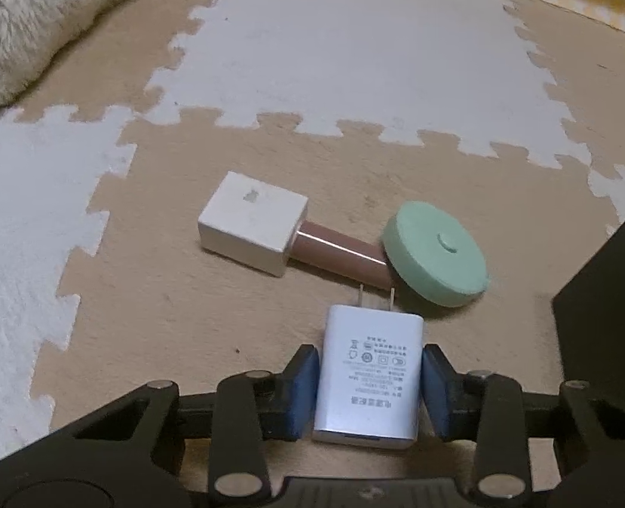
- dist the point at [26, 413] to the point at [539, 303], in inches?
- 9.4 inches.
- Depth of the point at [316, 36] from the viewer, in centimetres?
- 30.4 centimetres.
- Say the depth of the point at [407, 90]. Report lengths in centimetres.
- 27.4 centimetres.
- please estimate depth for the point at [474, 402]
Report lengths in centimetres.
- 10.2 centimetres.
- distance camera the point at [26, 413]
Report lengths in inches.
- 5.9 inches.
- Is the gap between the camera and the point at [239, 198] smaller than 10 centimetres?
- No.
